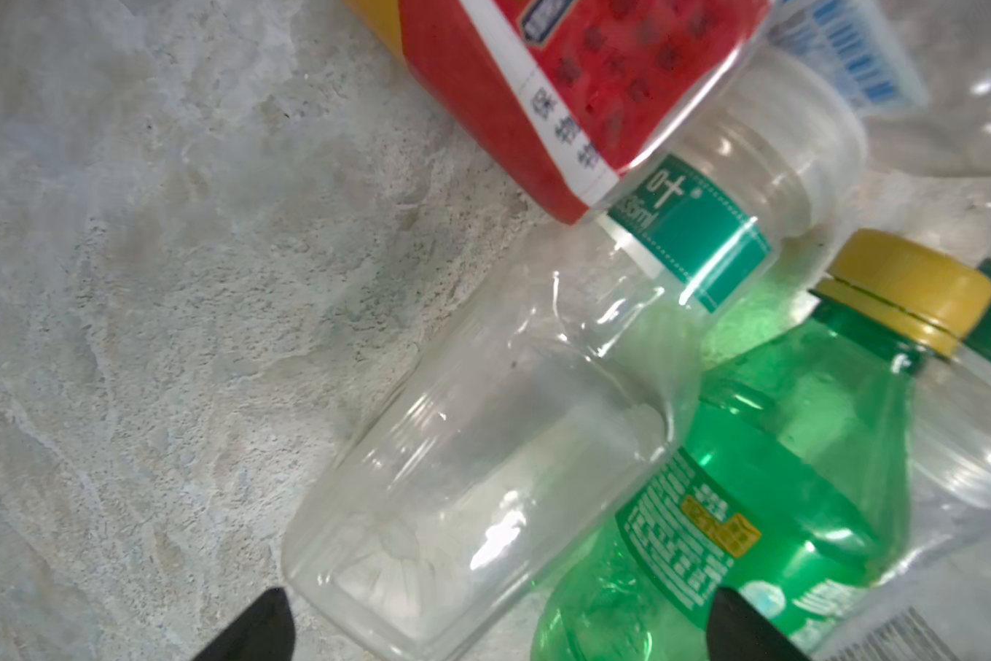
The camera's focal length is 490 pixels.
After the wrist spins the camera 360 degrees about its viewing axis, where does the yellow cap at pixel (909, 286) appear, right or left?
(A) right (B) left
(A) right
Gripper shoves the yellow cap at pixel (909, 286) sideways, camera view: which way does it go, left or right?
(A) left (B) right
(B) right
